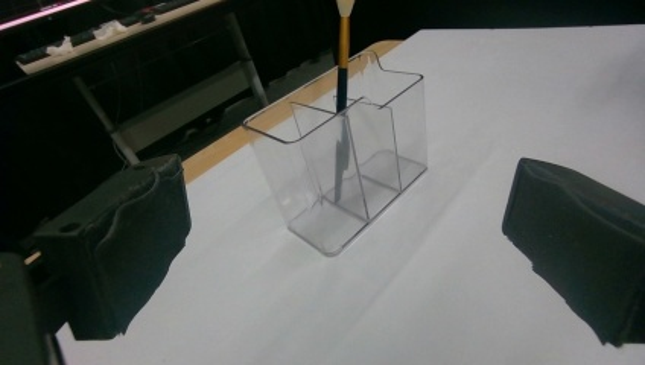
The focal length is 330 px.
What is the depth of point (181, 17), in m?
0.997
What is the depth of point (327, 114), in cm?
21.6
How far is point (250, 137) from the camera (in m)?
0.221
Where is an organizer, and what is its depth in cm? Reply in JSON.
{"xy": [343, 158], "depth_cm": 21.4}
